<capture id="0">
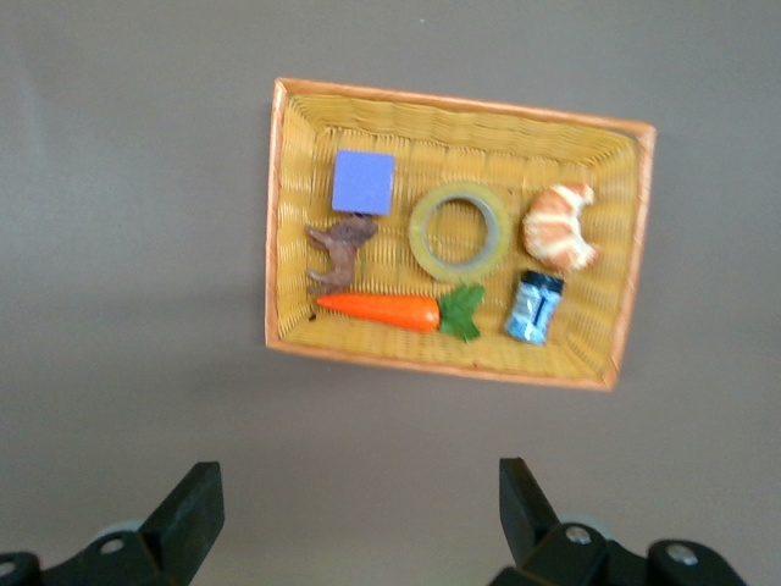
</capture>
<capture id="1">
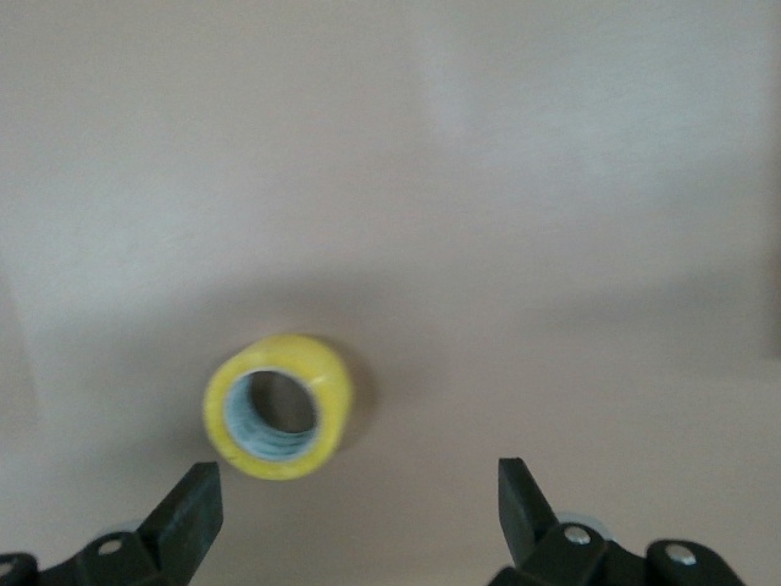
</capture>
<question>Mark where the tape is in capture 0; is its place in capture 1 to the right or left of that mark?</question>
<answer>left</answer>
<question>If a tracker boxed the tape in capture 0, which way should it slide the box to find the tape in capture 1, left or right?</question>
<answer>left</answer>
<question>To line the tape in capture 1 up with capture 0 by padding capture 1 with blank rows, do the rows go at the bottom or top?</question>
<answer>bottom</answer>
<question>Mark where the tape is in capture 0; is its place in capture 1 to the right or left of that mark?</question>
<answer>left</answer>
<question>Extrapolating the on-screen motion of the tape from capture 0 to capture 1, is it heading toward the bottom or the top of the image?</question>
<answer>the bottom</answer>
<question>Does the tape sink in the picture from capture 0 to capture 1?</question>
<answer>yes</answer>
